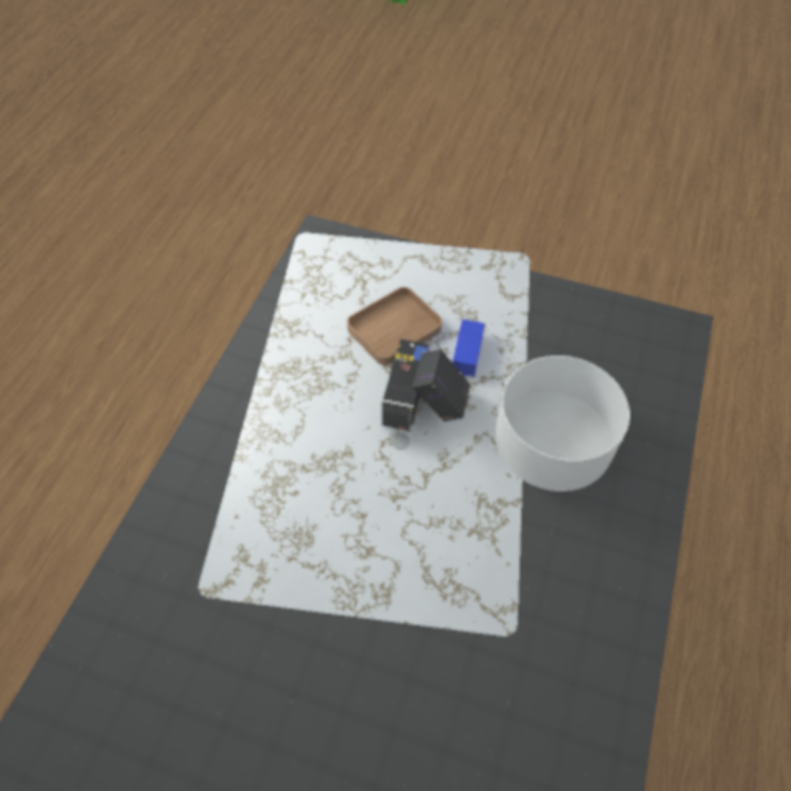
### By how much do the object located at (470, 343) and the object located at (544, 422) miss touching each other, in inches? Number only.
2

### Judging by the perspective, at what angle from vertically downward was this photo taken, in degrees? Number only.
35

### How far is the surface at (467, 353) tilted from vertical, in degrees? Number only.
89

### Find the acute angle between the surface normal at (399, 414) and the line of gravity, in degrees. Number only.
89

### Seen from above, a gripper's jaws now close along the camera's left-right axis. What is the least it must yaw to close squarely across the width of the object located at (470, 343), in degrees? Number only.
11

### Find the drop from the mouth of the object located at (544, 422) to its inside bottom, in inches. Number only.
3

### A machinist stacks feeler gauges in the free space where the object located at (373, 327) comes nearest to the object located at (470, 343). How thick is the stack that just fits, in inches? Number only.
1

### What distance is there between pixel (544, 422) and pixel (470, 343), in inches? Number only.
6

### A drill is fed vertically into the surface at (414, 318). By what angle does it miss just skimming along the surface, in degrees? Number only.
90

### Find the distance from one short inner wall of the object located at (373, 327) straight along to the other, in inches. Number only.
4

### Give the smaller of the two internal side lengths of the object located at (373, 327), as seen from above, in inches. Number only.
3

